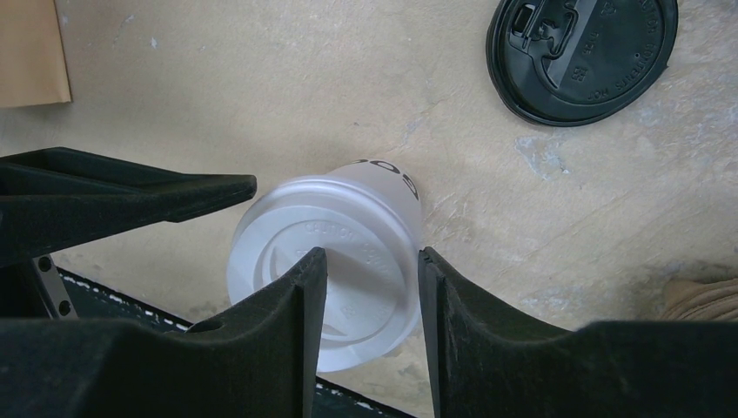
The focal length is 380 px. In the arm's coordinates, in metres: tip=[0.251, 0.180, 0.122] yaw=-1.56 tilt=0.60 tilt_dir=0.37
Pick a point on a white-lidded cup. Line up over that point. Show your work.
White-lidded cup: at (346, 211)
Where the gripper would land: (371, 253)
Error right in the image ≈ -0.010 m
Error up in the image ≈ 0.017 m
Image right, in the arm's axes = (cos(yaw), sin(yaw)) = (cos(-1.56), sin(-1.56)) = (0.011, -1.000)
Image up, in the arm's axes = (-sin(yaw), cos(yaw)) = (1.000, 0.011)
Move = error right × image right + error up × image up = -0.010 × (0.011, -1.000) + 0.017 × (1.000, 0.011) = (0.017, 0.010) m
Goal = tip + move = (0.251, 0.180) + (0.017, 0.010) = (0.268, 0.190) m
Length of the move = √(0.017² + 0.010²) = 0.01972 m
Lined up already (within 0.02 m)? 0.01972 < 0.02, so yes
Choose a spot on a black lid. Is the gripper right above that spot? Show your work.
Black lid: at (577, 52)
Where the gripper would land: (371, 253)
Error right in the image ≈ 0.085 m
Error up in the image ≈ 0.079 m
Image right, in the arm's axes = (cos(yaw), sin(yaw)) = (cos(-1.56), sin(-1.56)) = (0.011, -1.000)
Image up, in the arm's axes = (-sin(yaw), cos(yaw)) = (1.000, 0.011)
Move = error right × image right + error up × image up = 0.085 × (0.011, -1.000) + 0.079 × (1.000, 0.011) = (0.080, -0.084) m
Goal = tip + move = (0.251, 0.180) + (0.080, -0.084) = (0.331, 0.096) m
Length of the move = √(0.080² + (-0.084)²) = 0.116 m
Lined up (within 0.02 m)? 0.116 ≥ 0.02, so no
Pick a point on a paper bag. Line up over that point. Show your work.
Paper bag: at (34, 83)
Where the gripper would land: (371, 253)
Error right in the image ≈ -0.261 m
Error up in the image ≈ 0.064 m
Image right, in the arm's axes = (cos(yaw), sin(yaw)) = (cos(-1.56), sin(-1.56)) = (0.011, -1.000)
Image up, in the arm's axes = (-sin(yaw), cos(yaw)) = (1.000, 0.011)
Move = error right × image right + error up × image up = -0.261 × (0.011, -1.000) + 0.064 × (1.000, 0.011) = (0.061, 0.262) m
Goal = tip + move = (0.251, 0.180) + (0.061, 0.262) = (0.312, 0.442) m
Length of the move = √(0.061² + 0.262²) = 0.269 m
Lined up already (within 0.02 m)? 0.269 ≥ 0.02, so no
